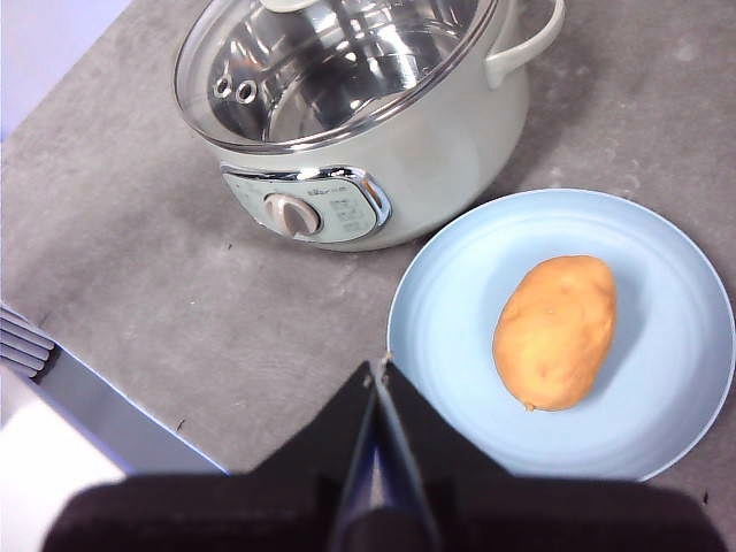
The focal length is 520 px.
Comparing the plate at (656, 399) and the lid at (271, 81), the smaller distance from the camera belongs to the plate.
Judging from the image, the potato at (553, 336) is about 9.3 centimeters long.
